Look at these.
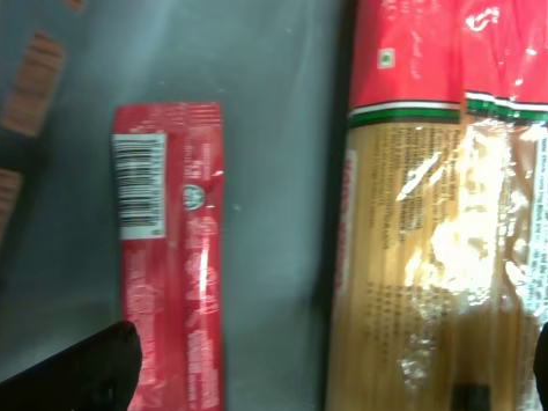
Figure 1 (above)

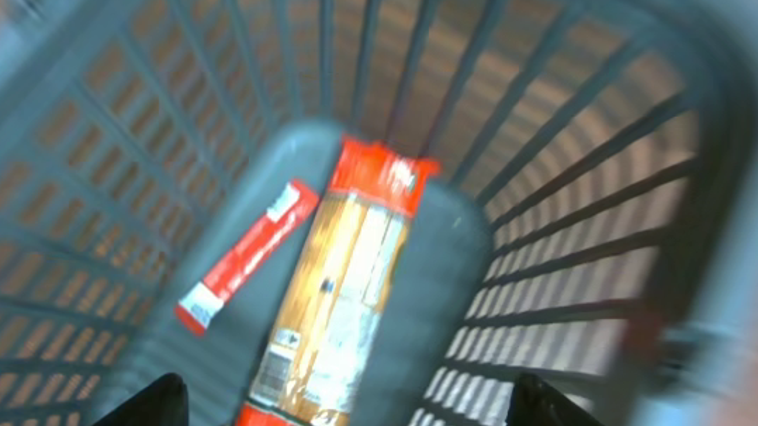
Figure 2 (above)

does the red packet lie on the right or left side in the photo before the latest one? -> Left.
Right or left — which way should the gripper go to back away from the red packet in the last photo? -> Right.
